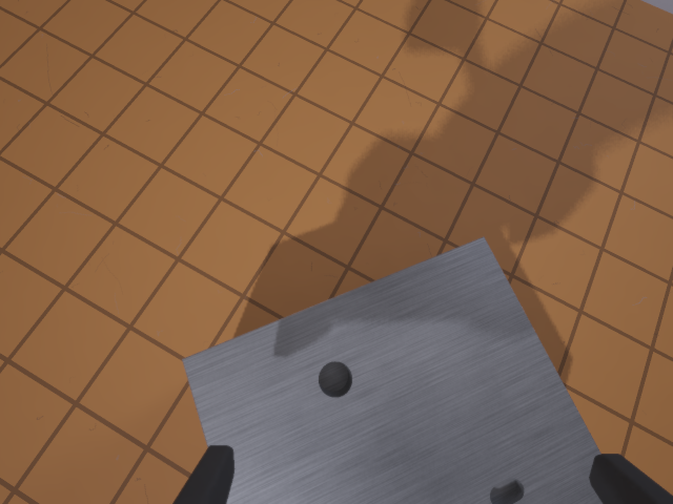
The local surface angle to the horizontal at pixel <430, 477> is 0 deg.
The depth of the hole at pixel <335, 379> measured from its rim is 21 millimetres.
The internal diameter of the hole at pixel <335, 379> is 13 millimetres.
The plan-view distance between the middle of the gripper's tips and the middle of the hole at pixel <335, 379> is 28 millimetres.
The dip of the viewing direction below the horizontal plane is 74 deg.
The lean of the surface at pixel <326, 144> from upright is 90 deg.
